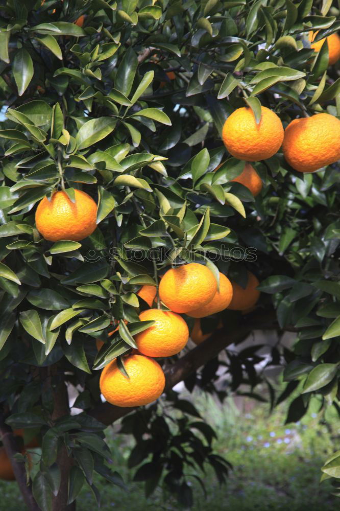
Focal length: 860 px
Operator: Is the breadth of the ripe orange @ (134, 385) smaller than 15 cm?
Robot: Yes.
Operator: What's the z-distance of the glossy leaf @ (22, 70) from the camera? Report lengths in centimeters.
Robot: The distance from the camera to the glossy leaf @ (22, 70) is 91.5 cm.
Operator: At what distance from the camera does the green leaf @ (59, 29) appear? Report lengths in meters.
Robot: Seen from the camera, the green leaf @ (59, 29) lies at a depth of 0.915 m.
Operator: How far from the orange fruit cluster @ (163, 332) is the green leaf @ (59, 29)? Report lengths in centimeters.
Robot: The distance from the green leaf @ (59, 29) to the orange fruit cluster @ (163, 332) is 34.1 cm.
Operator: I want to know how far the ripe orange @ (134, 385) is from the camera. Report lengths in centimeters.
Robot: Relative to the camera, the ripe orange @ (134, 385) sits at a depth of 91.4 cm.
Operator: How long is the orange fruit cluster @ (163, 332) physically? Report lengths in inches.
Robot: The object referred to as the orange fruit cluster @ (163, 332) is roughly 7.0 in long.
